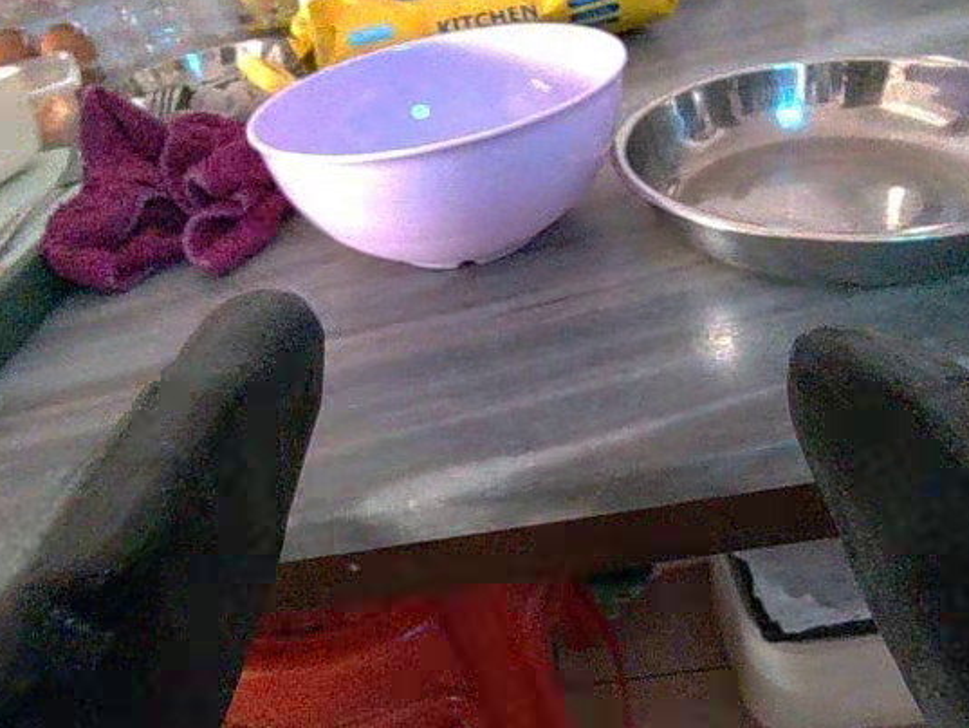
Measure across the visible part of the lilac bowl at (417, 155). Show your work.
True span: about 11.6 cm
Edge pixels: (275, 178), (615, 124)
Span in pixels = sqrt((615 - 275)^2 + (178 - 124)^2) = 344 px
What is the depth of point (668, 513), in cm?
18.8
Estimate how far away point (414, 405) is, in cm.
21.5
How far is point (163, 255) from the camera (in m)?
0.319
